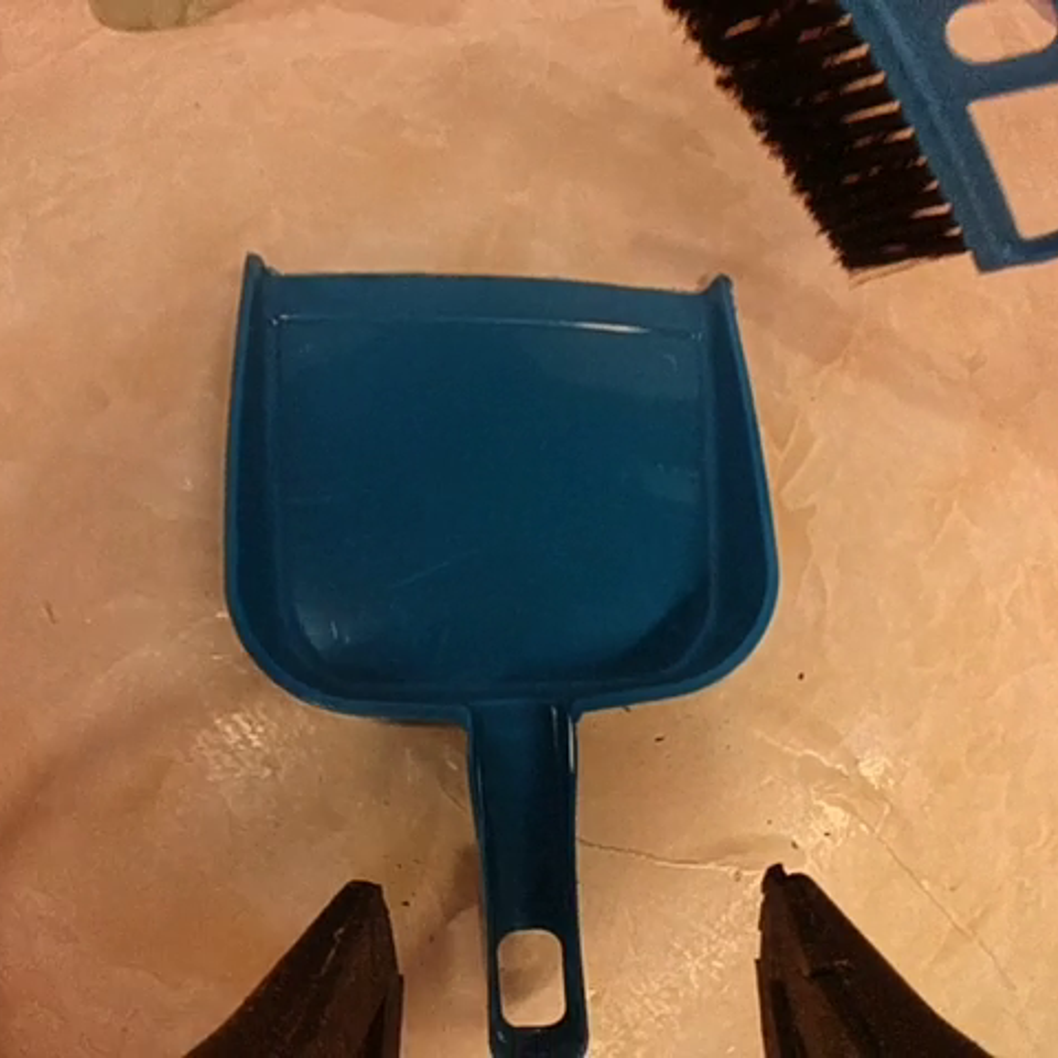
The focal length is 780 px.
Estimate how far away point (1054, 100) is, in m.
0.296
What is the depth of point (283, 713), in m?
0.158
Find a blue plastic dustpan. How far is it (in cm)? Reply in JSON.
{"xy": [501, 523], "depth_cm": 17.6}
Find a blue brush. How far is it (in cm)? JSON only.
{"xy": [858, 93], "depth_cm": 12.4}
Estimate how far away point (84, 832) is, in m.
0.141
